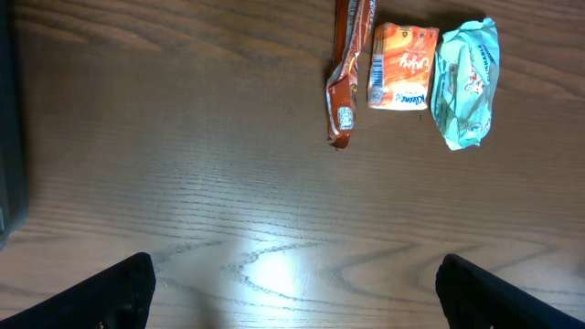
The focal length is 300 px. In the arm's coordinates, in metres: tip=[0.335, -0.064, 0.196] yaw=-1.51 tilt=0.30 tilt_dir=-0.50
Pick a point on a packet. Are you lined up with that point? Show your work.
Packet: pixel (405, 44)
Where the gripper would land: (260, 157)
Offset right in the picture ≈ 0.124 m
Offset up in the picture ≈ 0.105 m
Picture right, in the arm's axes = (cos(yaw), sin(yaw)) = (cos(-1.51), sin(-1.51)) = (0.061, -0.998)
Picture up, in the arm's axes = (-sin(yaw), cos(yaw)) = (0.998, 0.061)
Move = offset right × picture right + offset up × picture up = 0.124 × (0.061, -0.998) + 0.105 × (0.998, 0.061) = (0.112, -0.117) m
Target = tip + move = (0.335, -0.064) + (0.112, -0.117) = (0.447, -0.181) m
Length of the move = √(0.112² + (-0.117)²) = 0.162 m
Lined up (within 0.02 m)? 0.162 ≥ 0.02, so no
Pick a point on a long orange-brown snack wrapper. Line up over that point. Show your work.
Long orange-brown snack wrapper: pixel (354, 16)
Where the gripper would land: (260, 157)
Offset right in the picture ≈ 0.077 m
Offset up in the picture ≈ 0.125 m
Picture right, in the arm's axes = (cos(yaw), sin(yaw)) = (cos(-1.51), sin(-1.51)) = (0.061, -0.998)
Picture up, in the arm's axes = (-sin(yaw), cos(yaw)) = (0.998, 0.061)
Move = offset right × picture right + offset up × picture up = 0.077 × (0.061, -0.998) + 0.125 × (0.998, 0.061) = (0.129, -0.069) m
Target = tip + move = (0.335, -0.064) + (0.129, -0.069) = (0.464, -0.133) m
Length of the move = √(0.129² + (-0.069)²) = 0.146 m
Lined up already (within 0.02 m)? 0.146 ≥ 0.02, so no
